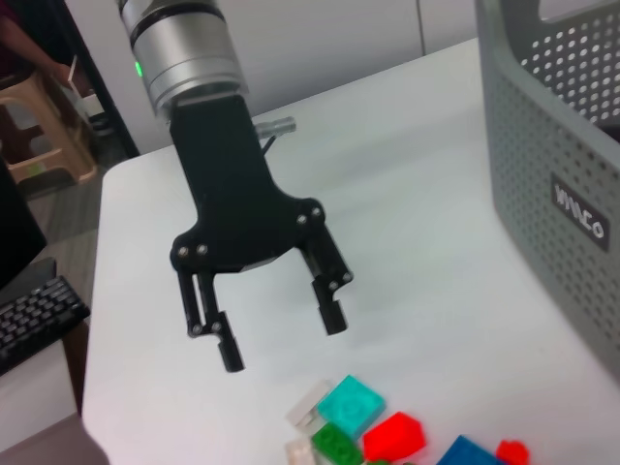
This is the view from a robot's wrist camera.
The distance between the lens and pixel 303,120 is 26.8 inches.
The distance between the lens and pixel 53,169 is 84.2 inches.
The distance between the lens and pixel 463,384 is 14.4 inches.
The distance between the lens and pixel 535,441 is 12.9 inches.
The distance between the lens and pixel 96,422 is 16.4 inches.
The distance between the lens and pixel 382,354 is 15.7 inches.
